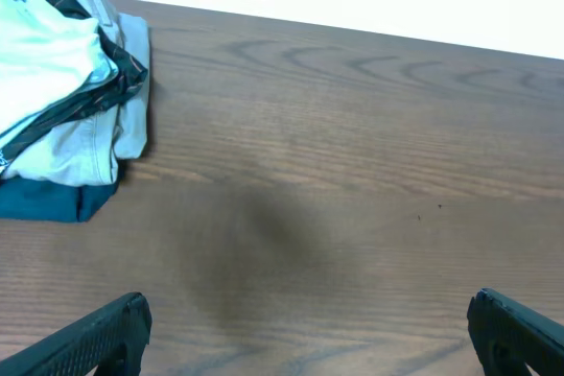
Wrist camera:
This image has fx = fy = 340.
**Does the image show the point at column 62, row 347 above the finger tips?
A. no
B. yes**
A. no

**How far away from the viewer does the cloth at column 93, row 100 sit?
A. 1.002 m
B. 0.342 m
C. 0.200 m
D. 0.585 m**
B. 0.342 m

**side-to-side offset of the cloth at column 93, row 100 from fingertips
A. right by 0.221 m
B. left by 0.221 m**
B. left by 0.221 m

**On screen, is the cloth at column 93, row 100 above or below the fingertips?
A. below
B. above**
B. above

